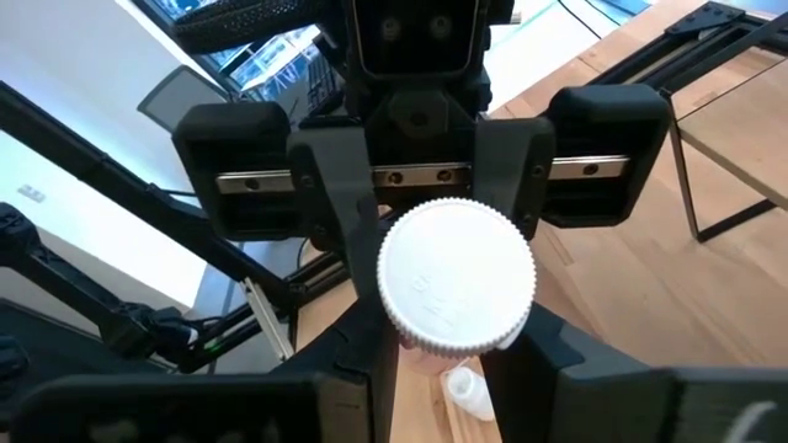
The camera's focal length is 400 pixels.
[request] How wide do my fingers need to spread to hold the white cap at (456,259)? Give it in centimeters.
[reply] Close to 2.7 cm.
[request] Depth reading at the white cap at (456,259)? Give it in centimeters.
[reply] 7.0 cm or so.
